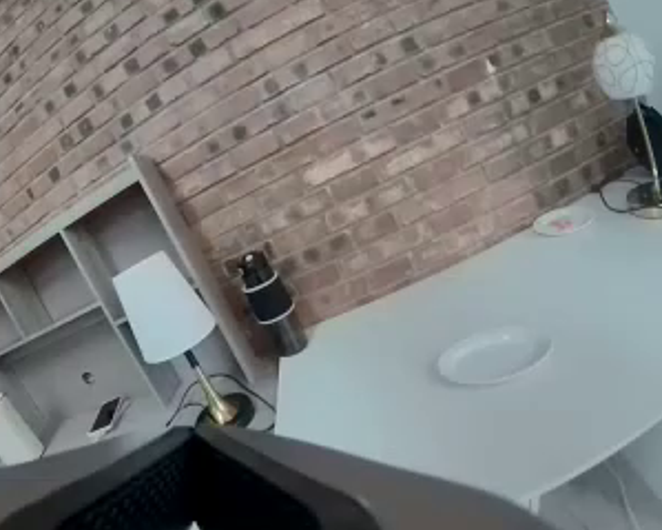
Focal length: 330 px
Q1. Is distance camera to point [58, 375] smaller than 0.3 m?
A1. No

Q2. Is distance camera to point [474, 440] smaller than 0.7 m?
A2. Yes

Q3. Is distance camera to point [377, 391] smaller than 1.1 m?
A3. Yes

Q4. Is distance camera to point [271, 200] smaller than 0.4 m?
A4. No

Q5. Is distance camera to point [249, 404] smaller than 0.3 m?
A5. No

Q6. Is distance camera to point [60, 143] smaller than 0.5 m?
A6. No

